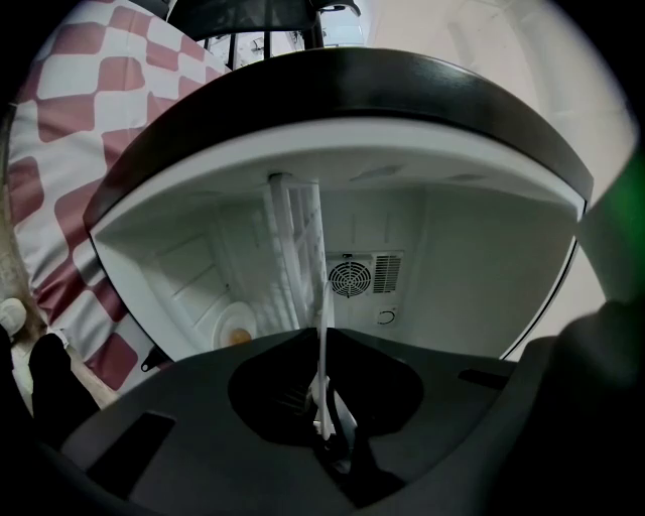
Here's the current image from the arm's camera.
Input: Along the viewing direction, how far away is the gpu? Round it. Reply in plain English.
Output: I can't spot any gpu.
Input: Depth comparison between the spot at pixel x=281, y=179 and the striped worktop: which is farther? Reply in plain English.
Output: I'd need a view that shows the striped worktop, and this one doesn't.
